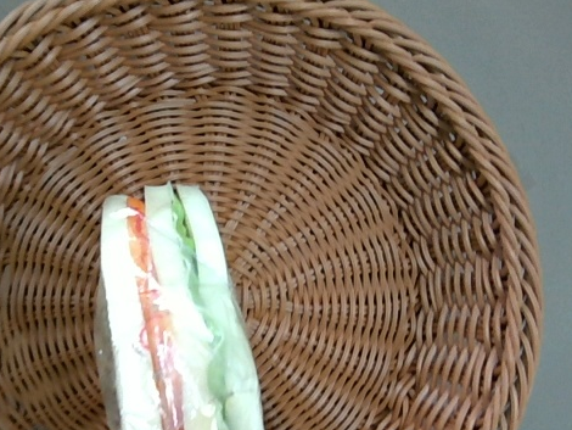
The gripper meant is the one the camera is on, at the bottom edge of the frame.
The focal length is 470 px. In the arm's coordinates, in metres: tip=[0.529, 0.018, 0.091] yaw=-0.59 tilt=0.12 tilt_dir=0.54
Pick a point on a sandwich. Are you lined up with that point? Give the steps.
Sandwich: pixel (179, 379)
Spot straight below the gripper: (186, 426)
Offset right in the image: about -0.001 m
Offset up in the image: about 0.018 m
Image right, in the arm's axes = (cos(yaw), sin(yaw)) = (cos(-0.59), sin(-0.59)) = (0.831, -0.556)
Image up, in the arm's axes = (-sin(yaw), cos(yaw)) = (0.556, 0.831)
Move = offset right * image right + offset up * image up = -0.001 * (0.831, -0.556) + 0.018 * (0.556, 0.831) = (0.009, 0.016) m
Goal = tip + move = (0.529, 0.018) + (0.009, 0.016) = (0.538, 0.034) m
Length of the move = sqrt(0.009^2 + 0.016^2) = 0.018 m
Lined up (within 0.02 m)? 0.018 < 0.02, so yes
